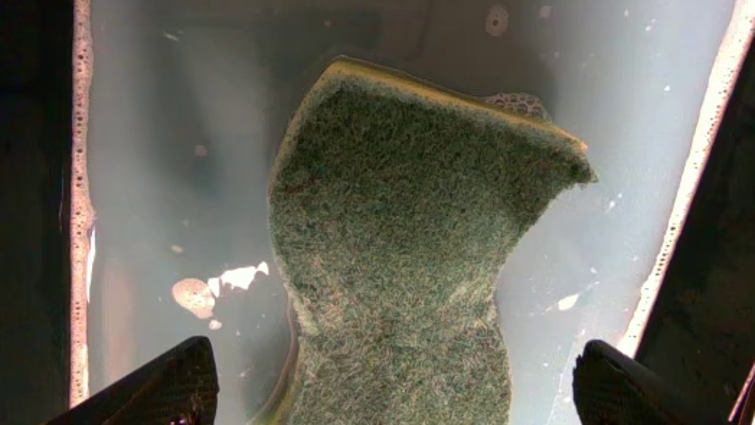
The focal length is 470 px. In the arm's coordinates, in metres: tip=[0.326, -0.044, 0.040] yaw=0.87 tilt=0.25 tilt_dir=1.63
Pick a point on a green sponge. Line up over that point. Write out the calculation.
Green sponge: at (407, 255)
Going straight down, the gripper lands at: (377, 308)
Offset right in the image ≈ 0.007 m
Offset up in the image ≈ 0.015 m
Image right, in the arm's axes = (cos(yaw), sin(yaw)) = (cos(0.87), sin(0.87)) = (0.645, 0.764)
Image up, in the arm's axes = (-sin(yaw), cos(yaw)) = (-0.764, 0.645)
Move = offset right × image right + offset up × image up = 0.007 × (0.645, 0.764) + 0.015 × (-0.764, 0.645) = (-0.007, 0.015) m
Goal = tip + move = (0.326, -0.044) + (-0.007, 0.015) = (0.319, -0.029) m
Distance to move = √((-0.007)² + 0.015²) = 0.017 m
Lined up already (within 0.02 m)? 0.017 < 0.02, so yes
